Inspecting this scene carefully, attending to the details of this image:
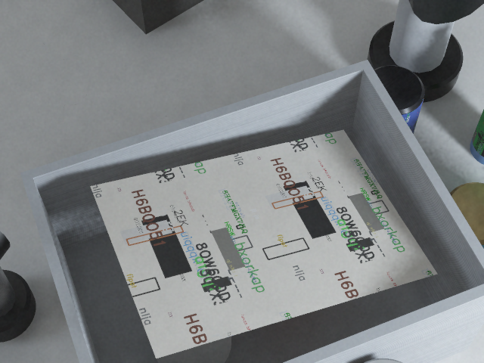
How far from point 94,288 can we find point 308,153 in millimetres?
296

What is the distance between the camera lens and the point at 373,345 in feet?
2.634

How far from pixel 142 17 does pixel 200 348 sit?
0.513 m

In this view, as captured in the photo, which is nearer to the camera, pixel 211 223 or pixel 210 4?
pixel 211 223

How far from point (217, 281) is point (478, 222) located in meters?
0.358

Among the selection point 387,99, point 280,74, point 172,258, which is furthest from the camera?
point 280,74

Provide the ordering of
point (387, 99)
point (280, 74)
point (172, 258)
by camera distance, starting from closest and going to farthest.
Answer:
point (172, 258)
point (387, 99)
point (280, 74)

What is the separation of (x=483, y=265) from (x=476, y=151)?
28.8 cm

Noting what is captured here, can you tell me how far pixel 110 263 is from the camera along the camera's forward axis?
1012mm

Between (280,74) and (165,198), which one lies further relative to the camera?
(280,74)

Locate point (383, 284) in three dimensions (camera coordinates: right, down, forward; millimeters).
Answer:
(139, 101, 836)

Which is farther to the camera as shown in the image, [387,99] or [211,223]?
[387,99]

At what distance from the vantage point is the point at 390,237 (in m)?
0.877

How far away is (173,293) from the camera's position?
80.1 cm

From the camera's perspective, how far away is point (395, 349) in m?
0.843

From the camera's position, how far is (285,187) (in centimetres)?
90.4

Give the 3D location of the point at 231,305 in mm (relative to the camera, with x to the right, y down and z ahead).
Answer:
(-10, 117, 799)

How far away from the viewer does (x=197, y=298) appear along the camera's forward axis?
800 millimetres

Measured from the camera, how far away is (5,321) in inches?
37.02

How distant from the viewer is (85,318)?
972 mm

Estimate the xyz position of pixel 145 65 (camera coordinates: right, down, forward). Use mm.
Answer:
(-133, -160, 1172)

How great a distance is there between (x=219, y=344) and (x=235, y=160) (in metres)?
0.196

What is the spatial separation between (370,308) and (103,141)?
0.405 meters
